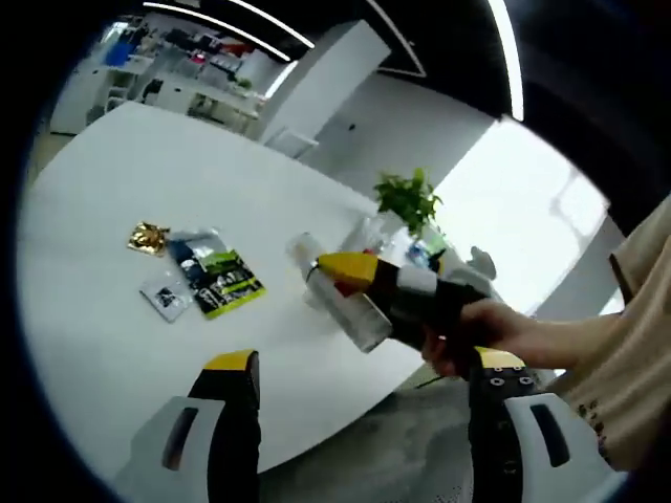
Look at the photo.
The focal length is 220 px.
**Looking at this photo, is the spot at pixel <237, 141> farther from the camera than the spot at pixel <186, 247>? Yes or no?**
yes

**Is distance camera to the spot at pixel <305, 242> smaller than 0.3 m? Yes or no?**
yes

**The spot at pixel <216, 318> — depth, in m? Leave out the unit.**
0.23

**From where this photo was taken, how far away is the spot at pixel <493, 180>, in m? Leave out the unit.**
2.06

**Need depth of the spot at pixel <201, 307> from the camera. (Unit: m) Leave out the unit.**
0.23

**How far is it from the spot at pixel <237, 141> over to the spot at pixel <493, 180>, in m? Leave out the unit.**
2.46

